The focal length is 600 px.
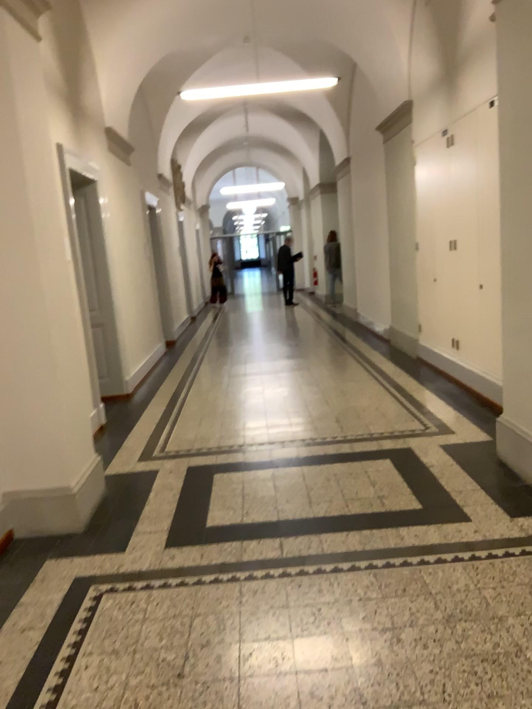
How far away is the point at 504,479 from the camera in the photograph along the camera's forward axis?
11.7 feet

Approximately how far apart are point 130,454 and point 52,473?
4.19 feet

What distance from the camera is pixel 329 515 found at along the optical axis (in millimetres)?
3297

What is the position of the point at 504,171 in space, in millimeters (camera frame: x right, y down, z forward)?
(1366, -1041, 3432)

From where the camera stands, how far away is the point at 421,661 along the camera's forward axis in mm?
2092

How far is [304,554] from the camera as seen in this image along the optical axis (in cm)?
289

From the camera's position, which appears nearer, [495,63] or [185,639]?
[185,639]

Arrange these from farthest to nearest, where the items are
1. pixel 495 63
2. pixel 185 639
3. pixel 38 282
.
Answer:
pixel 495 63, pixel 38 282, pixel 185 639

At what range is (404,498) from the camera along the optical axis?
3434 millimetres

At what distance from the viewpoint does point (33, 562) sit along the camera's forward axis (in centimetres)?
302

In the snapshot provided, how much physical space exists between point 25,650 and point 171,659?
24.0 inches

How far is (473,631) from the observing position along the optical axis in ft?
7.32

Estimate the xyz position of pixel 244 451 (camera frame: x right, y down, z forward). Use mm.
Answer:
(-175, 745, 4480)

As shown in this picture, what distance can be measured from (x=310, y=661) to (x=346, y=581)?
54 cm

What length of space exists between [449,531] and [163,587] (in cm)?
142

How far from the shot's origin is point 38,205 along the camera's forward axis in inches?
130

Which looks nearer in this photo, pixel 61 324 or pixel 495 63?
pixel 61 324

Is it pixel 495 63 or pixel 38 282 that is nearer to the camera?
pixel 38 282

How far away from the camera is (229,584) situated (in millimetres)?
2680

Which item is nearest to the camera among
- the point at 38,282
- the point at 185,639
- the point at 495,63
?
the point at 185,639

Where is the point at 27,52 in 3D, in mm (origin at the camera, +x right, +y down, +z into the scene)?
(-1325, -1660, 3299)

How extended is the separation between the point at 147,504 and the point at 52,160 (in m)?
2.13

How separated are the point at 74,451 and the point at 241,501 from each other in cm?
101
